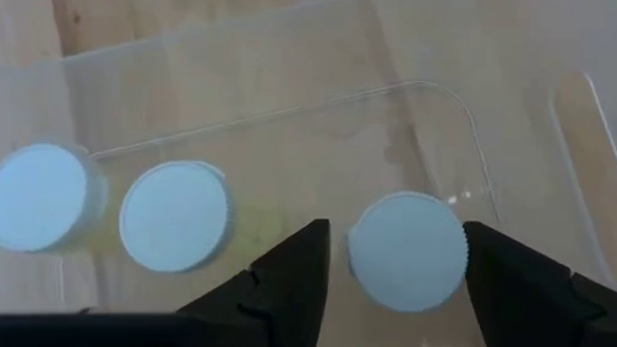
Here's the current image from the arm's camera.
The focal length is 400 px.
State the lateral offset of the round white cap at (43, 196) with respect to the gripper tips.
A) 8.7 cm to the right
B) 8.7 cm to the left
B
